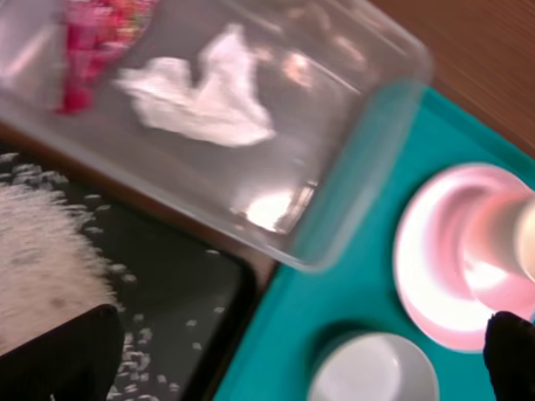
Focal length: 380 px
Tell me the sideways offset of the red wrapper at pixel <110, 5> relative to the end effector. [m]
0.148 meters left
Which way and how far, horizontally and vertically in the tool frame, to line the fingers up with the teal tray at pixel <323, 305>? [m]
0.017 meters right, 0.181 meters down
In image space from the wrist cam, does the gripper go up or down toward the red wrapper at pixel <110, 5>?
Up
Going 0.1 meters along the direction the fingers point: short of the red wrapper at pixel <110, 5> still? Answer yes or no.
Yes
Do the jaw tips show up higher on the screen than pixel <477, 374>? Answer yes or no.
Yes
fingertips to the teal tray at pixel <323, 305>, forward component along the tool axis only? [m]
0.203 meters
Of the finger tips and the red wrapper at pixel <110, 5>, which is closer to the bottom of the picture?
The finger tips
